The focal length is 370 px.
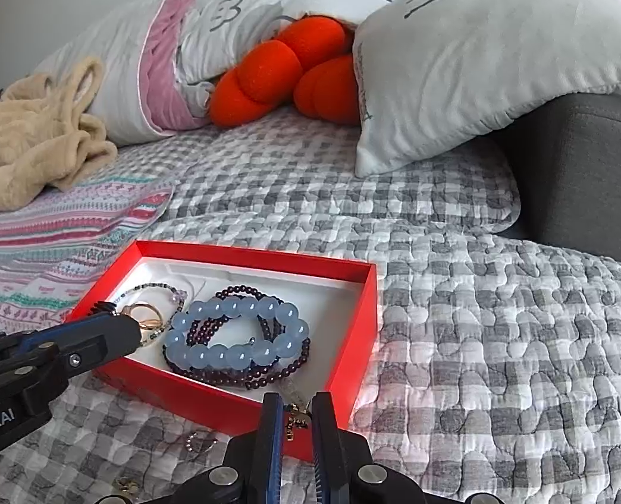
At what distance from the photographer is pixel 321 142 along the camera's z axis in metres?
0.55

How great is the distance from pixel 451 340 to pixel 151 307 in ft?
0.61

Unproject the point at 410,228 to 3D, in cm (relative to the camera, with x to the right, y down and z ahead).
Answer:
(8.9, -2.3, 31.9)

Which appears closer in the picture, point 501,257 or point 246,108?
point 501,257

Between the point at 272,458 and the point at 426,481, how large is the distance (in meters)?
0.11

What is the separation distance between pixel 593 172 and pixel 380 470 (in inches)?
12.55

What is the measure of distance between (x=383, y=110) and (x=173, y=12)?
765mm

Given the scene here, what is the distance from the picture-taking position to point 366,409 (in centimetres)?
18.2

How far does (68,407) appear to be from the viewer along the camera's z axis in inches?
7.98

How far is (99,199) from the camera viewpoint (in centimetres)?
58.0

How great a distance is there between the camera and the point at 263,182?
44.8 cm

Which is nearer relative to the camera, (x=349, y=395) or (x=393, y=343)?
(x=349, y=395)

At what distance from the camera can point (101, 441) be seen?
0.18 meters

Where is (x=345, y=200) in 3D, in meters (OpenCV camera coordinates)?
(0.037, -0.056, 0.390)

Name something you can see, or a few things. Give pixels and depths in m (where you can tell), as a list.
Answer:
- ring (200,442)
- blue bead bracelet (233,353)
- small gold earring (294,421): 0.120 m
- red box (364,326)

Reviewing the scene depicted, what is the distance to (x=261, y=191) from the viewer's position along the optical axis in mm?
434

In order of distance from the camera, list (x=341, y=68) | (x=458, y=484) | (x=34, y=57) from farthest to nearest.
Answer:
(x=34, y=57)
(x=341, y=68)
(x=458, y=484)

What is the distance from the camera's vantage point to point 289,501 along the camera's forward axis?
5.68 inches
